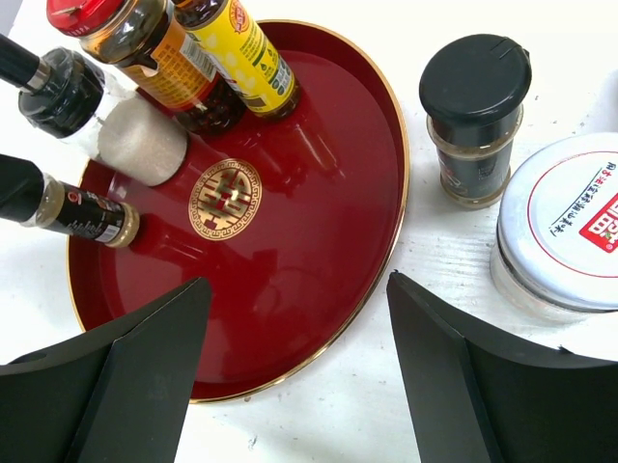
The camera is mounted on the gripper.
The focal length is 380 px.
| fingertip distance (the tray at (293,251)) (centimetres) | 12.1 |
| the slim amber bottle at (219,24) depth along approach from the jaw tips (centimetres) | 15.5 |
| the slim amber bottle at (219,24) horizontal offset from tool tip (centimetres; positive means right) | -4.7 |
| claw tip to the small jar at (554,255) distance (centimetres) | 9.1 |
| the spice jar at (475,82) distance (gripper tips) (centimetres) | 10.4 |
